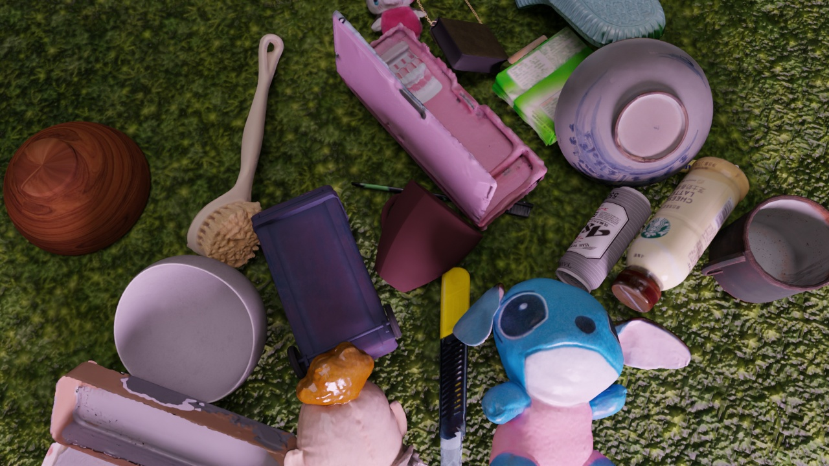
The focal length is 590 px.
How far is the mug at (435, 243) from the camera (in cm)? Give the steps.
Opposite edges: (445, 203), (382, 279)
True span ≈ 9.5 cm
Apparent span = √((445 − 382)² + (279 − 203)²) = 99 px
Depth = focal length × true span ÷ apparent span = 590 × 9.5 ÷ 99 = 56.6 cm
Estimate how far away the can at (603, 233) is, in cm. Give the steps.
Opposite edges: (638, 190), (570, 284)
True span ≈ 11.1 cm
Apparent span = √((638 − 570)² + (284 − 190)²) = 116 px
Depth = focal length × true span ÷ apparent span = 590 × 11.1 ÷ 116 = 56.5 cm
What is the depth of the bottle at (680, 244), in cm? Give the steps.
Opposite edges: (731, 162), (626, 306)
True span ≈ 16.7 cm
Apparent span = √((731 − 626)² + (306 − 162)²) = 178 px
Depth = focal length × true span ÷ apparent span = 590 × 16.7 ÷ 178 = 55.4 cm
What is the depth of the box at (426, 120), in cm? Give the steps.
Opposite edges: (333, 12), (520, 199)
True span ≈ 25.3 cm
Apparent span = √((520 − 333)² + (199 − 12)²) = 264 px
Depth = focal length × true span ÷ apparent span = 590 × 25.3 ÷ 264 = 56.5 cm
